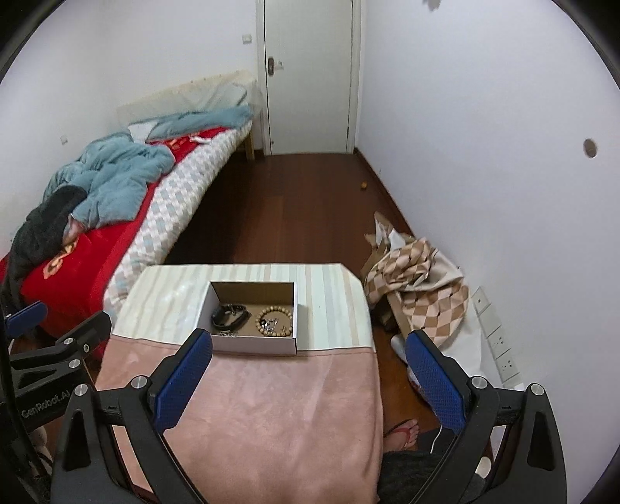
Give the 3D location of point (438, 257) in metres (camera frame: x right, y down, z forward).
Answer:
(0.515, -0.025, 0.845)

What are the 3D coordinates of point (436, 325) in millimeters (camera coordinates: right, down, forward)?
(419, 204, 685)

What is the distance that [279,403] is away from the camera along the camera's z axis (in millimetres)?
345

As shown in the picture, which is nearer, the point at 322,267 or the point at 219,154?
the point at 322,267

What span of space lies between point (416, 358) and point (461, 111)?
3.165ft

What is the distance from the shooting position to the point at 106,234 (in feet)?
1.907

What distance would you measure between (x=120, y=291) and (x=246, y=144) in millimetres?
1962

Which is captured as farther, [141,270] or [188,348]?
[141,270]

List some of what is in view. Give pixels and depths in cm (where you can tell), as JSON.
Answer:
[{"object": "tan wooden bead bracelet", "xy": [274, 320]}, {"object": "black leather strap bracelet", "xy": [229, 315]}, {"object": "pink-and-striped cloth-covered table", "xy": [271, 407], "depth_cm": 34.0}, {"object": "open shallow cardboard box", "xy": [254, 341], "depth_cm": 36.9}]

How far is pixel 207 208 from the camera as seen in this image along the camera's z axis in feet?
5.025

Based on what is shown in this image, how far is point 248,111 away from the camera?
162.9 cm

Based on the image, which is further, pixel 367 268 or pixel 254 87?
pixel 254 87

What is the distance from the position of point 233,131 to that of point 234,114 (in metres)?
0.268

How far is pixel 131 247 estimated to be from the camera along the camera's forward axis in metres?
0.569

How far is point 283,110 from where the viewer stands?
74.94 inches

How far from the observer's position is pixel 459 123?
65.8 centimetres

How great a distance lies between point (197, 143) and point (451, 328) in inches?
61.35

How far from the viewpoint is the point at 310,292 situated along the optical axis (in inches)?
19.98
